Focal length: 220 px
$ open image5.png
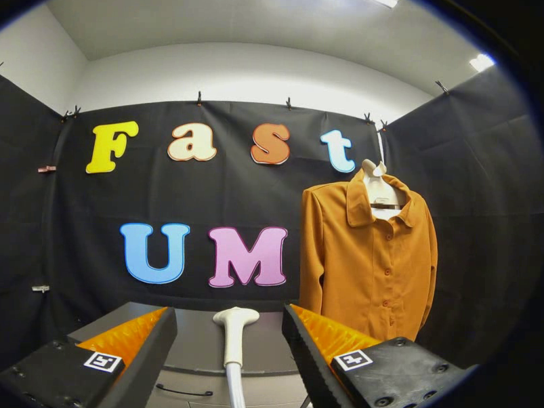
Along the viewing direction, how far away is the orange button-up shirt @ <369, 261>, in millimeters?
492 millimetres, roughly.
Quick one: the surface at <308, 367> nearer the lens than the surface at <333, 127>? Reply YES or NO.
YES
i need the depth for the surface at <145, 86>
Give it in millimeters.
The depth is 1030 millimetres.
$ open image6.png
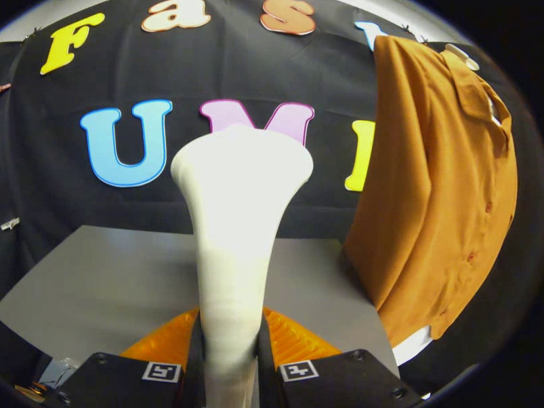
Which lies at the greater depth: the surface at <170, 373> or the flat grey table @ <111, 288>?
The more distant is the flat grey table @ <111, 288>.
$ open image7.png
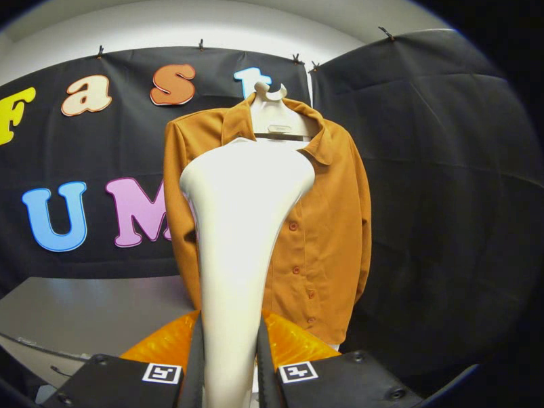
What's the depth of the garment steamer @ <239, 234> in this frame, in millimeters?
Roughly 118 millimetres from the viewpoint.
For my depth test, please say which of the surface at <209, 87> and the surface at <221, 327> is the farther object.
The surface at <209, 87> is the farther one.
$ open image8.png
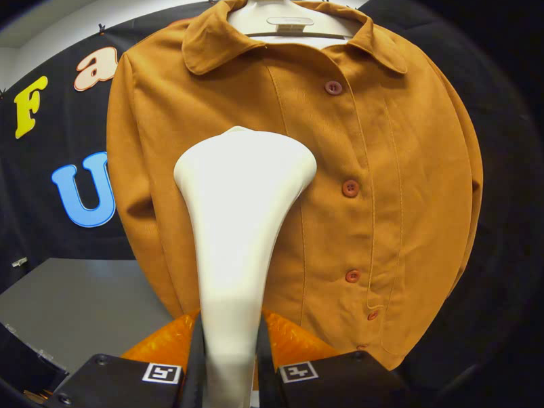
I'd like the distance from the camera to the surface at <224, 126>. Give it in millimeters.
The surface at <224, 126> sits about 178 millimetres away.
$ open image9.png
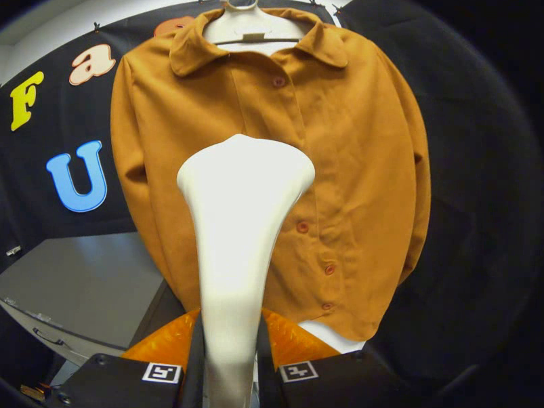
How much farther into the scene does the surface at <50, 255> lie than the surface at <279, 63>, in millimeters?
I'd say 107 millimetres.
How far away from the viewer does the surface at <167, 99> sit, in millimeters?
It's about 220 millimetres away.
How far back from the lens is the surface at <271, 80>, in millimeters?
I'd say 224 millimetres.
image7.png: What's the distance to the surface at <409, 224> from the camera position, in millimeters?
Roughly 759 millimetres from the viewpoint.
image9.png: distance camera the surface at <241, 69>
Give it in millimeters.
Its depth is about 215 millimetres.
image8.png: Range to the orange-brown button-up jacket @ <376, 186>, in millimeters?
The orange-brown button-up jacket @ <376, 186> sits about 191 millimetres away.
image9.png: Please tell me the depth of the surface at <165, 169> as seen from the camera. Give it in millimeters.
The depth is 242 millimetres.
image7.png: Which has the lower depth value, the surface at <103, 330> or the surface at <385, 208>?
Should be the surface at <103, 330>.
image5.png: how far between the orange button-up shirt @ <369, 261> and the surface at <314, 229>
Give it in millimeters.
Just about 171 millimetres.
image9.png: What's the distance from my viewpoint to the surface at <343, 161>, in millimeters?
The depth is 257 millimetres.
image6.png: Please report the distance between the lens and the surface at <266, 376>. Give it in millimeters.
Looks like 61 millimetres.
